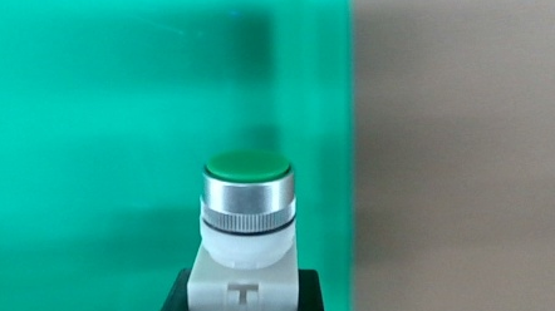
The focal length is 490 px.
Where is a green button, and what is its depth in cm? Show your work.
Position in the image: (236, 166)
Edge pixels: (206, 166), (289, 166)
Size in the image = 289 - 206 = 83 px
Actual size ~ 2.3 cm
Depth = focal length * actual size / size in the image = 490 * 2.3 / 83 = 13.6 cm
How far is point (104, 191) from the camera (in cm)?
20.9
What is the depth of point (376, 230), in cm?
22.3
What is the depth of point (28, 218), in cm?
21.2
